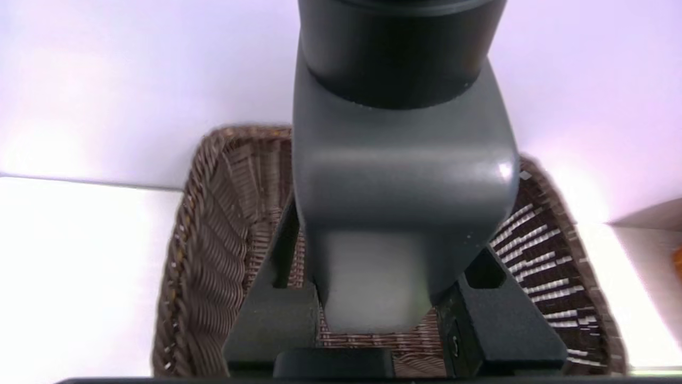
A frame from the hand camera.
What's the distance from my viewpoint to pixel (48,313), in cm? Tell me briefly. Seen from the camera, pixel (48,313) lies at a depth of 26.2cm.
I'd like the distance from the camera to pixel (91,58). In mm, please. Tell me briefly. Pixel (91,58) has a depth from the camera of 235mm.
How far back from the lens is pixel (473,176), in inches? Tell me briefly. Pixel (473,176) appears at a camera distance of 2.1in.
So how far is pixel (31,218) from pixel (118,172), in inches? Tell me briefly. The distance from pixel (31,218) to pixel (118,172) is 3.0in.
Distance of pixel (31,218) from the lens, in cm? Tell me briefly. The camera sees pixel (31,218) at a depth of 30.1cm.
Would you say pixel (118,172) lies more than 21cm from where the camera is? yes
